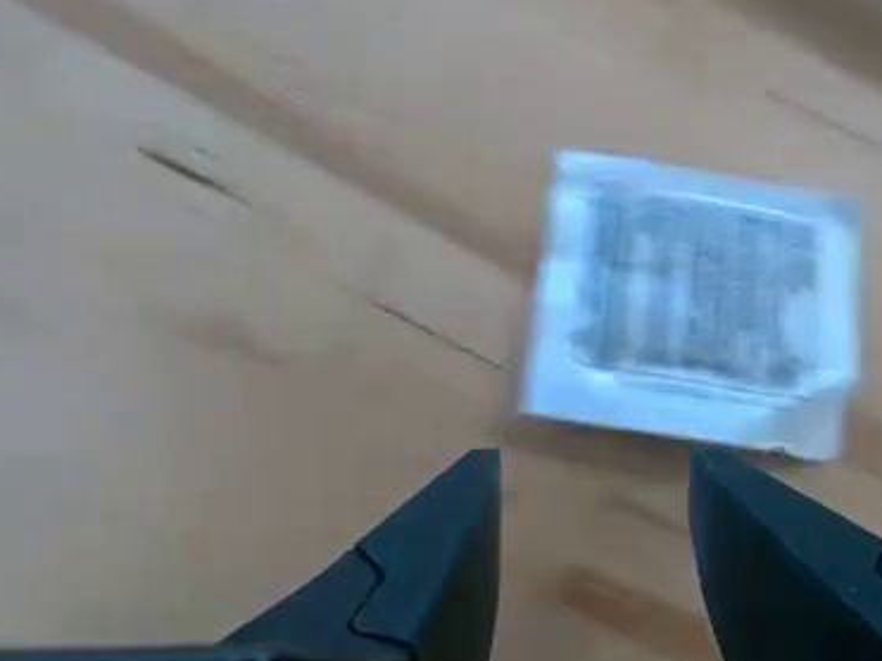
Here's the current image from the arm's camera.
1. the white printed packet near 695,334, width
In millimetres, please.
55 millimetres, roughly.
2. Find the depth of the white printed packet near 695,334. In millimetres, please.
That's 128 millimetres.
